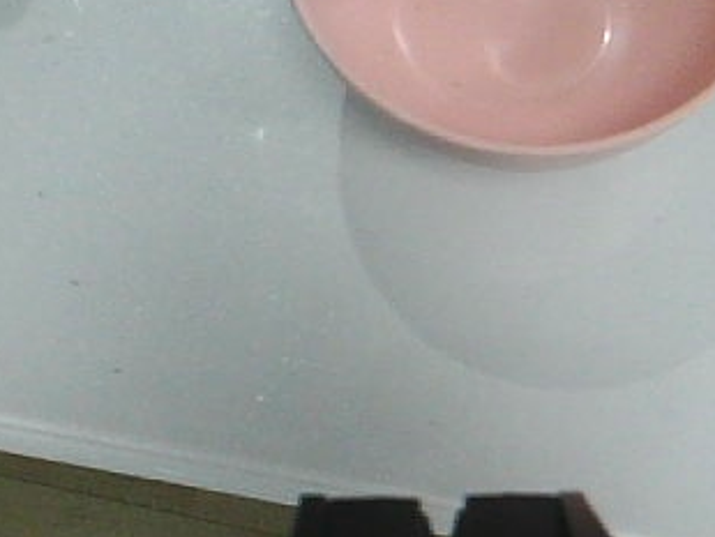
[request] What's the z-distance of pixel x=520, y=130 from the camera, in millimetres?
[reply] 321 mm
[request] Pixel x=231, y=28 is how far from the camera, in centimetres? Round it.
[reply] 35 cm
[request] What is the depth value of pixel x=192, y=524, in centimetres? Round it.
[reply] 109 cm
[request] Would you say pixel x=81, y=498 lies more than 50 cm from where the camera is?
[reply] yes
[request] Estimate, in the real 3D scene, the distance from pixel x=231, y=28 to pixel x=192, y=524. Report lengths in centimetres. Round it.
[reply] 82 cm
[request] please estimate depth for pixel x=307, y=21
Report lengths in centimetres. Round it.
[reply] 28 cm
